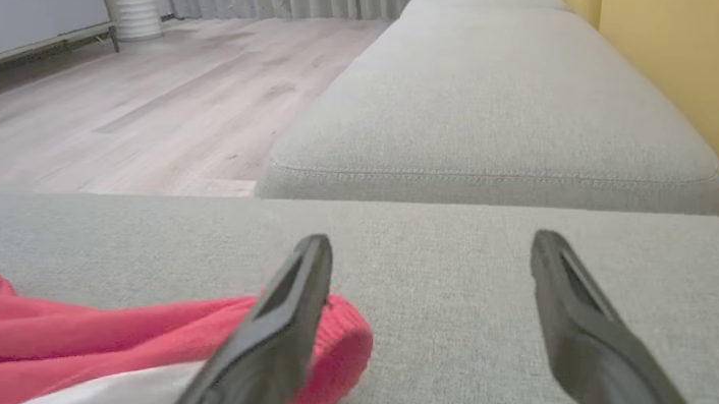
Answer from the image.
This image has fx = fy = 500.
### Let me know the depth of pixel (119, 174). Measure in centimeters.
144.3

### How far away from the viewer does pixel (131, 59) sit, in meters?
2.703

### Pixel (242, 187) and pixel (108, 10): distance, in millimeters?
2095

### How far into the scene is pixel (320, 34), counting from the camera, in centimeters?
309.3

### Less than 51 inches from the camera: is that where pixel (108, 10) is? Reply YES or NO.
NO.

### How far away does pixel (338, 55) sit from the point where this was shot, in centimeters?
256.3

